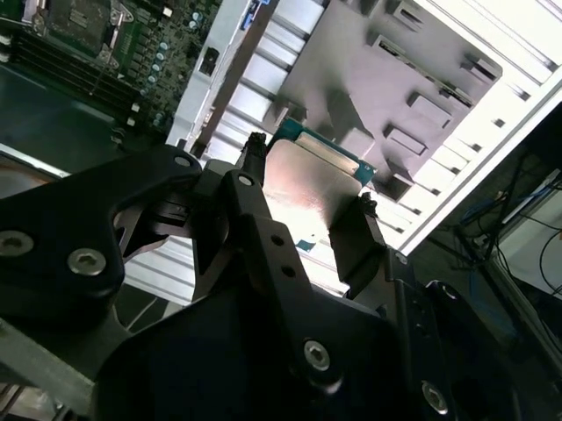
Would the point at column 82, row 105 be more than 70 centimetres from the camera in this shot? No
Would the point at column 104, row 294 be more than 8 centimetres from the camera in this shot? No
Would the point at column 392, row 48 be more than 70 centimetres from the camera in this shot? No
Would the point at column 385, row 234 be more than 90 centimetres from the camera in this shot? No
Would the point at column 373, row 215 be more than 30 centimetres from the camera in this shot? No
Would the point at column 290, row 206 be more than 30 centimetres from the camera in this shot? No
